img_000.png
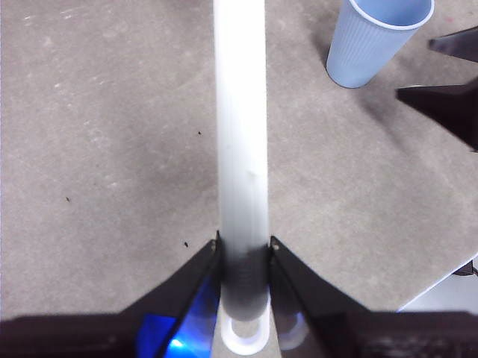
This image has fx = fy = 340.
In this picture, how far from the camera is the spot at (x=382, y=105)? 0.398 m
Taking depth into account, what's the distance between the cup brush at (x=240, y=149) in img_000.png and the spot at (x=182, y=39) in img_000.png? 0.348 m
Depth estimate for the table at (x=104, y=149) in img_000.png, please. 0.354 m
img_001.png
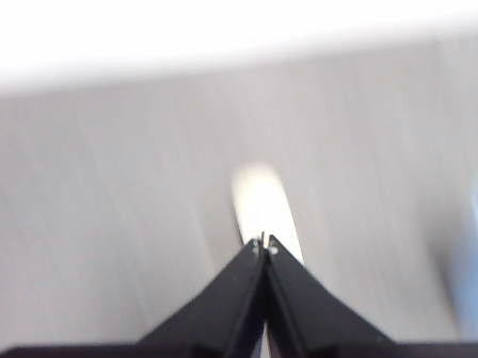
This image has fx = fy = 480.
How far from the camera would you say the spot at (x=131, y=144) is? 0.612 m
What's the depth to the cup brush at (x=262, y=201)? 0.555 m
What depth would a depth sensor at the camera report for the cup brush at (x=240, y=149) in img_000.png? 0.113 m
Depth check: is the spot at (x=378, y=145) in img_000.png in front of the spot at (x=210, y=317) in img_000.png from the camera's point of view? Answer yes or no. no
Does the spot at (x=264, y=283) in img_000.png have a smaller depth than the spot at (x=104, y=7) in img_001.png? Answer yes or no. yes
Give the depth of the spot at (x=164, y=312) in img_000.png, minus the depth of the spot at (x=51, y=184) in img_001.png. -0.482 m
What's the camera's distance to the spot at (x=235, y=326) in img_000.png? 0.126 m
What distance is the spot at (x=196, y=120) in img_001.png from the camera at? 0.647 m
